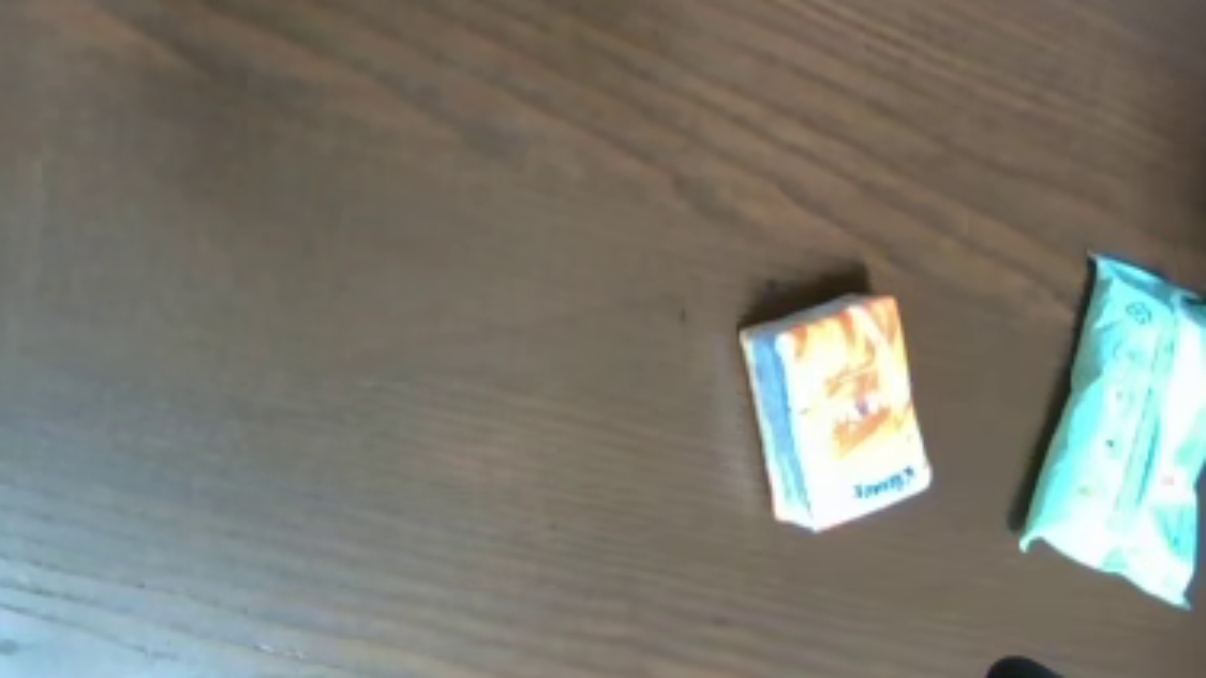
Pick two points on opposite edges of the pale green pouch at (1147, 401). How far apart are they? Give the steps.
True size ~ 12.3 cm
Endpoints: (1103, 568), (1178, 289)
Size in the image = sqrt((1178 - 1103)**2 + (568 - 289)**2) = 289 px
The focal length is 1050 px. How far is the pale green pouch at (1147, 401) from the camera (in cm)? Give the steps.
Depth = focal length * true size / size in the image = 1050 * 12.3 / 289 = 44.7 cm
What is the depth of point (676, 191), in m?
0.37
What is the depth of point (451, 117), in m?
0.35
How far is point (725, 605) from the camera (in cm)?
38.8
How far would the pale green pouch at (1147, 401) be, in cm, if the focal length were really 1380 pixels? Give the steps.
Depth = focal length * true size / size in the image = 1380 * 12.3 / 289 = 58.7 cm
